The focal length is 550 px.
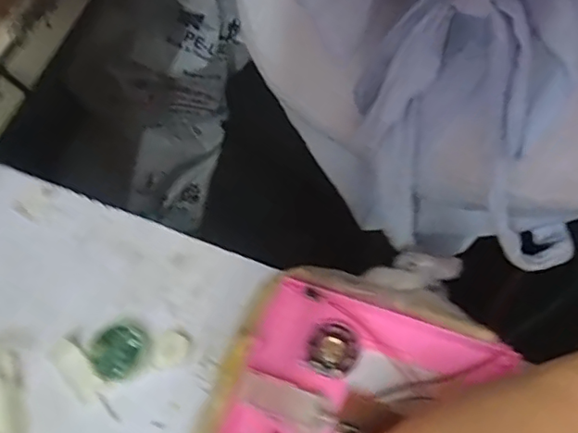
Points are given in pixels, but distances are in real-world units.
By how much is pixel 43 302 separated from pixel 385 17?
0.269 metres

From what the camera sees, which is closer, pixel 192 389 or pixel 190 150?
pixel 192 389

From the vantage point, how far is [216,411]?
293 mm

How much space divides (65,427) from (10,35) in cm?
30.0

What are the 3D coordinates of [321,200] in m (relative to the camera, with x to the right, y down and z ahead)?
(0.031, -0.015, 0.529)

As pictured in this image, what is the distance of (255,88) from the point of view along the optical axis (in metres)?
0.517

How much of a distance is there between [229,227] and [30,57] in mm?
217

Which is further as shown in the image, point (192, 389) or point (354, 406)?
point (192, 389)

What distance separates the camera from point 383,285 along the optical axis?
31.6 centimetres

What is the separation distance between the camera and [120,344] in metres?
0.328

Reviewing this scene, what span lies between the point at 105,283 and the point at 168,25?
587mm

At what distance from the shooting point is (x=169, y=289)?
1.168ft

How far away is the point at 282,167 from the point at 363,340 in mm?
254

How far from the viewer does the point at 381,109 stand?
0.242m

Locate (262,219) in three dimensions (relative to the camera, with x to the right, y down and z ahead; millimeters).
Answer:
(-24, 3, 515)

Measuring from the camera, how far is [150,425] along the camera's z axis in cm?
32.8

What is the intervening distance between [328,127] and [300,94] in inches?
0.95

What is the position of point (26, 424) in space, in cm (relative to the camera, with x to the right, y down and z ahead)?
(-15.4, 12.2, 32.5)

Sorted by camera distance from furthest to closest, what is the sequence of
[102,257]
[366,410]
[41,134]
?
1. [41,134]
2. [102,257]
3. [366,410]

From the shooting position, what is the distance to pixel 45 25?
1.504ft

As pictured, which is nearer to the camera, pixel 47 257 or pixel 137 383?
pixel 137 383

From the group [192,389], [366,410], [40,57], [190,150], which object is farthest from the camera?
[190,150]

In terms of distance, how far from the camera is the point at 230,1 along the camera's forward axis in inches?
33.61
